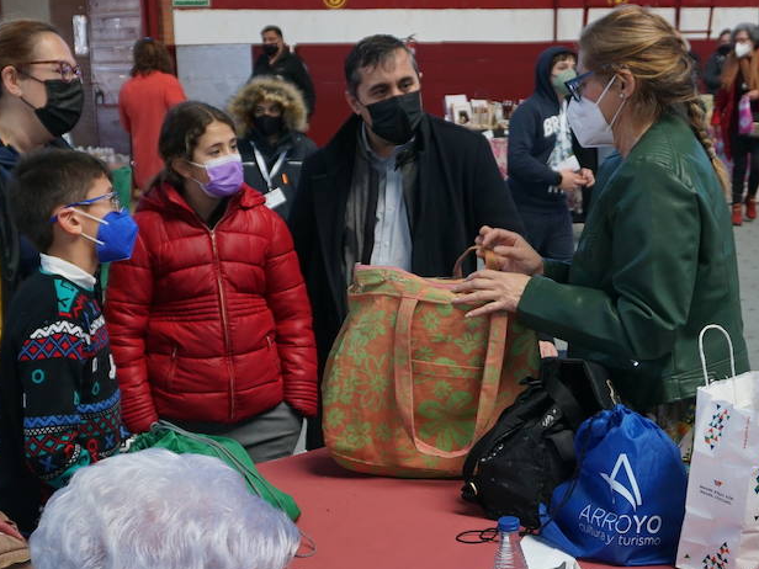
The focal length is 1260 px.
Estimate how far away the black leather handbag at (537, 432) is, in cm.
242.6
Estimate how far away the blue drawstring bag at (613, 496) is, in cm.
223.6
